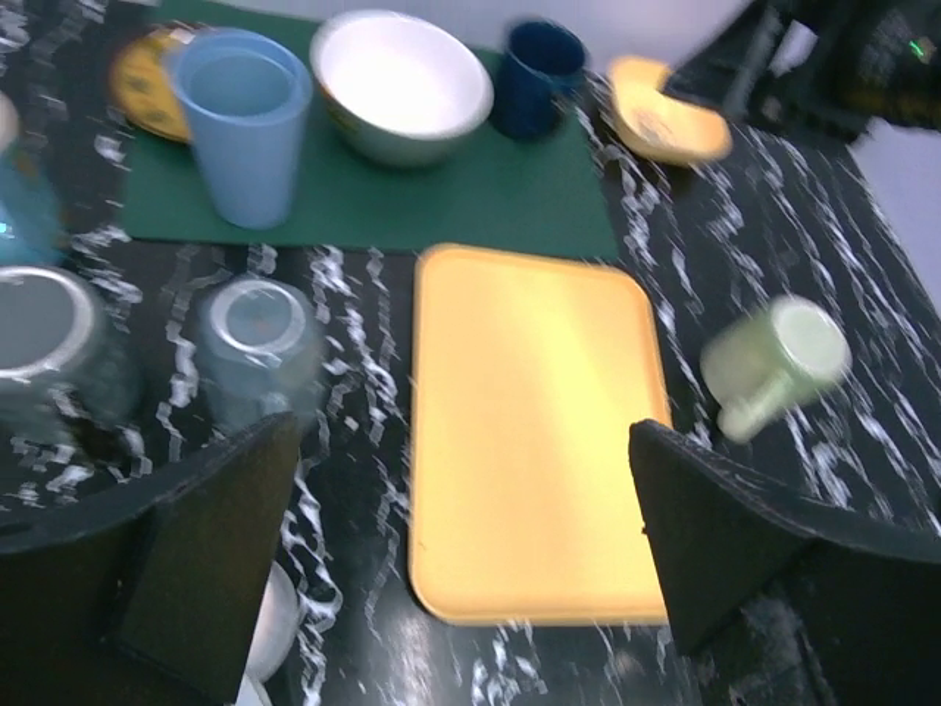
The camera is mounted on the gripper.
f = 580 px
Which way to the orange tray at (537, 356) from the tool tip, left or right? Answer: right
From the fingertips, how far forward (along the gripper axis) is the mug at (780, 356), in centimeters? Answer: 22.0
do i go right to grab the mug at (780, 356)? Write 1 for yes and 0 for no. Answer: 1
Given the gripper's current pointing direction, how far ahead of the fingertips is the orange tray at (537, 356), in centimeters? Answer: 24.2
